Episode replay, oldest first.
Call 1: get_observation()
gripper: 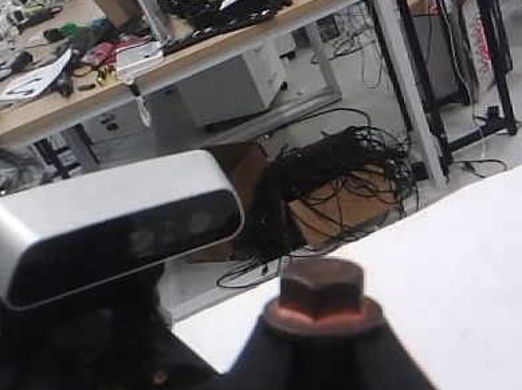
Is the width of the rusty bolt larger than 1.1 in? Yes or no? no
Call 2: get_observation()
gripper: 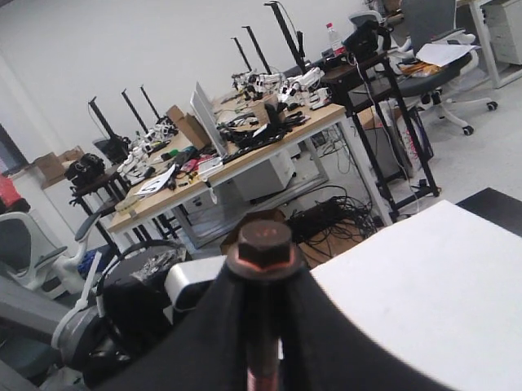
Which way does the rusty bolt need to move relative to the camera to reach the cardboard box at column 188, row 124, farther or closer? farther
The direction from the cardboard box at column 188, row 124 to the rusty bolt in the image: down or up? down
